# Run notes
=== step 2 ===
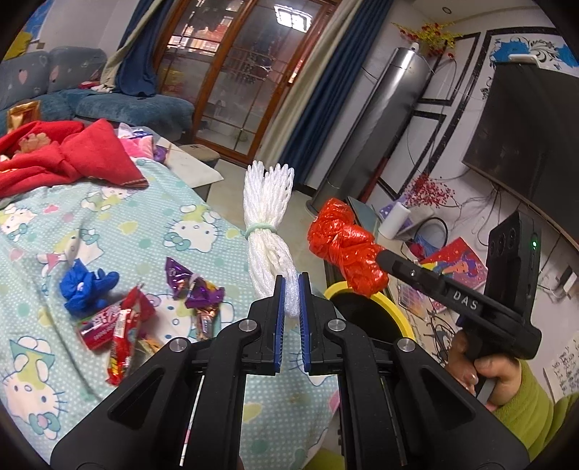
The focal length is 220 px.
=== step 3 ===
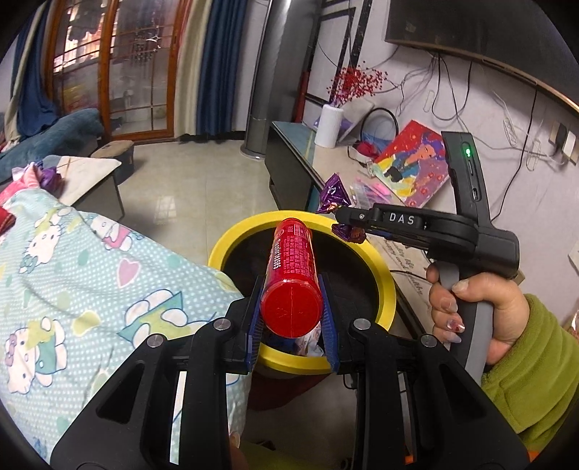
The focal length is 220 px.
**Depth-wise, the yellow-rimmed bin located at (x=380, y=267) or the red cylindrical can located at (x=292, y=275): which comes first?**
The red cylindrical can.

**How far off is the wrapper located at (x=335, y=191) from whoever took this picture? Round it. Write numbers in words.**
Nine inches.

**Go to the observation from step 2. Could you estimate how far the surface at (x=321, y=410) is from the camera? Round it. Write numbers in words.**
Seven inches.

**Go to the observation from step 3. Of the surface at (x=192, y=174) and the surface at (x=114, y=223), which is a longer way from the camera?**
The surface at (x=192, y=174).

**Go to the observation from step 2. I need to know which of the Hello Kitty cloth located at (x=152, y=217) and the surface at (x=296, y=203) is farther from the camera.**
The surface at (x=296, y=203).

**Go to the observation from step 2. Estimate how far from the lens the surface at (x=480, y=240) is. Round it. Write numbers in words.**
Twenty-nine inches.

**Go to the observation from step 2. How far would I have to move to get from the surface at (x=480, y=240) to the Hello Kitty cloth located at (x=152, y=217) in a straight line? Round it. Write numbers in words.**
Forty-six inches.

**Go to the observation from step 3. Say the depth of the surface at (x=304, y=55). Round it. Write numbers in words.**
Fifty-three inches.

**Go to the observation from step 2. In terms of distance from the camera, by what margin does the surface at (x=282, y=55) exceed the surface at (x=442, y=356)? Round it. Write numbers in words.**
Fifty inches.

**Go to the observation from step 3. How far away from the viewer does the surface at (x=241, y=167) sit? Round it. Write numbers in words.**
Sixty-three inches.

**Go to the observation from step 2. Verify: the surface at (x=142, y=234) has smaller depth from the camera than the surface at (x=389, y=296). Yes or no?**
Yes.

